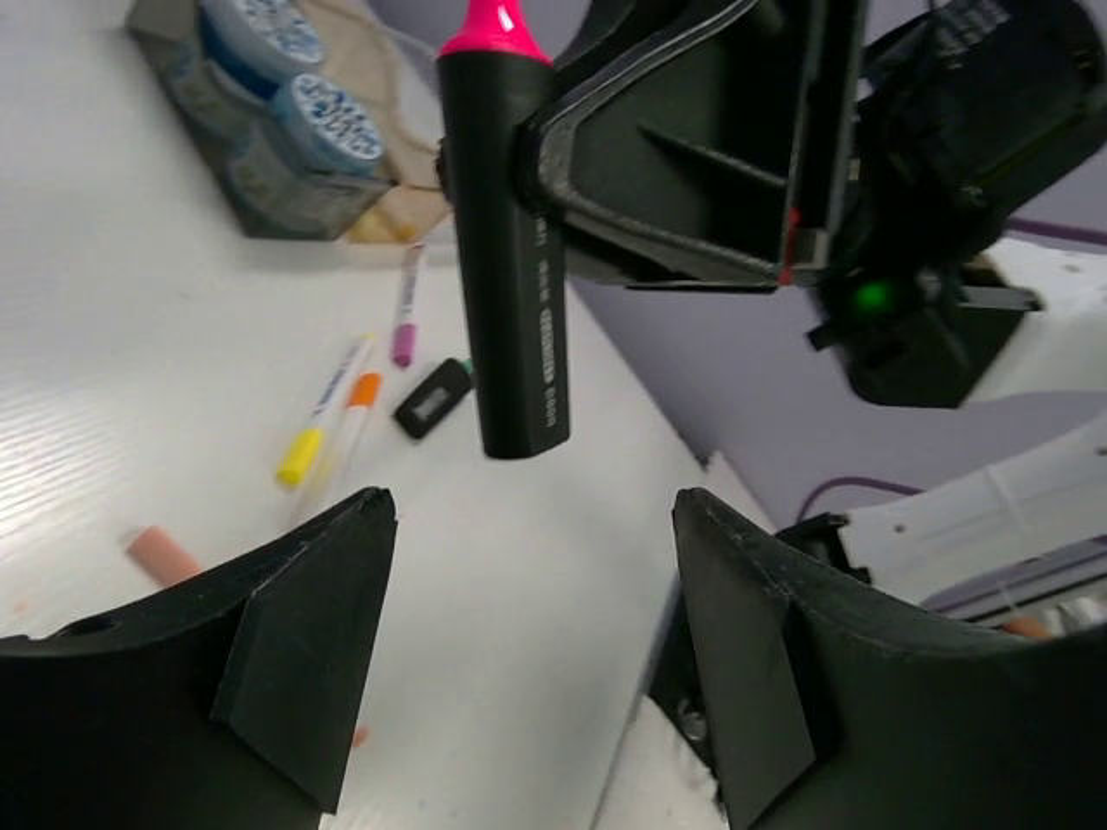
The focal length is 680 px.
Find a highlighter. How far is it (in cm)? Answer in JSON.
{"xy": [497, 78], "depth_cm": 11.3}
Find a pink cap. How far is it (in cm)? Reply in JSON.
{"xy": [497, 33], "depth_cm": 11.4}
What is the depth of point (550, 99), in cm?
12.2
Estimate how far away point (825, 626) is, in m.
0.070
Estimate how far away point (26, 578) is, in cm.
22.5
